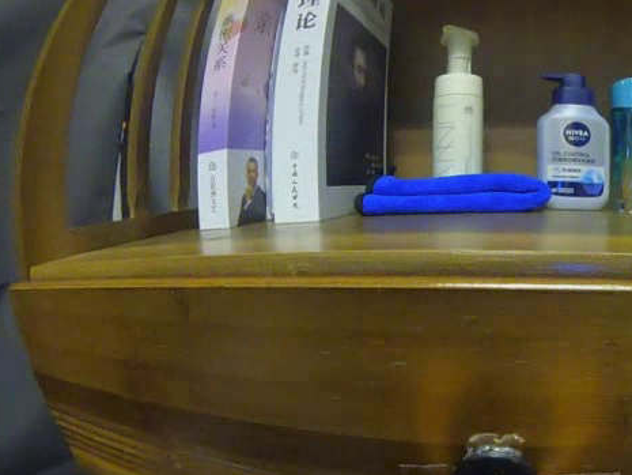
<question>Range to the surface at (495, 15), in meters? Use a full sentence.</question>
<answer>The camera sees the surface at (495, 15) at a depth of 0.467 meters.</answer>
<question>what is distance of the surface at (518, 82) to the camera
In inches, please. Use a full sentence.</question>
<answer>The z-distance from the camera to the surface at (518, 82) is 18.2 inches.</answer>
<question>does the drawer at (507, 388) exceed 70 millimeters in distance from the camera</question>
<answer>Yep.</answer>
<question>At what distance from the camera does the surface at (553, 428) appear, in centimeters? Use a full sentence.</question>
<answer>From where the picture was taken, the surface at (553, 428) is about 10.1 centimeters away.</answer>
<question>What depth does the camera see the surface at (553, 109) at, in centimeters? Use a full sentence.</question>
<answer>The range from the camera to the surface at (553, 109) is 35.6 centimeters.</answer>
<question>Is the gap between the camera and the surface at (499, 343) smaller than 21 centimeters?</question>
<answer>Yep.</answer>
